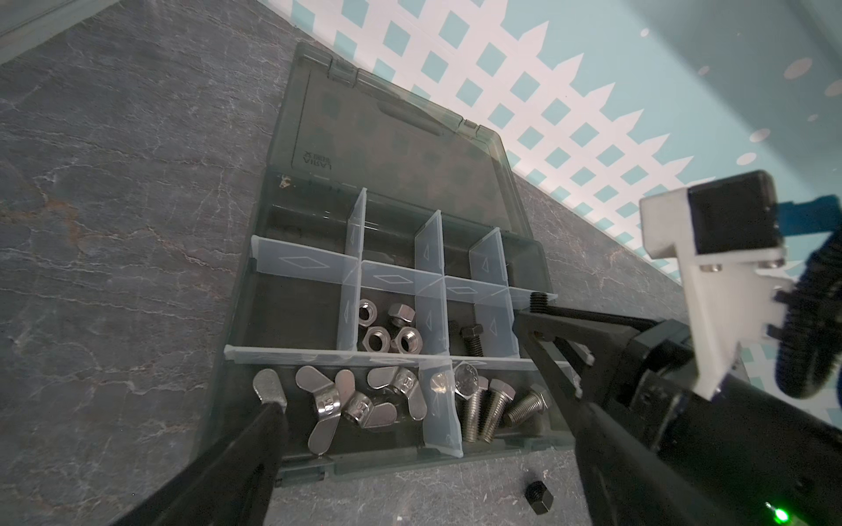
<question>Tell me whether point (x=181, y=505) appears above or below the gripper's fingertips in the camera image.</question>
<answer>below</answer>
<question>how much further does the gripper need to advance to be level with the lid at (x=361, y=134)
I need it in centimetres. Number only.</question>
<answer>30.1</answer>
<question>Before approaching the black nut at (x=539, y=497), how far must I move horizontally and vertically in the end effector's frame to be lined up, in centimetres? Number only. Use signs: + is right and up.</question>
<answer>+10.1, -20.8</answer>
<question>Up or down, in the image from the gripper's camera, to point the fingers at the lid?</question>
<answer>up</answer>
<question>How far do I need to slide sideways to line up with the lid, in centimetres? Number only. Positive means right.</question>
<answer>-7.1</answer>
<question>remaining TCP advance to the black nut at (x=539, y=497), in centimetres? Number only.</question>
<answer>7.9</answer>
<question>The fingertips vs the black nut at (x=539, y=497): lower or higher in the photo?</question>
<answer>higher</answer>
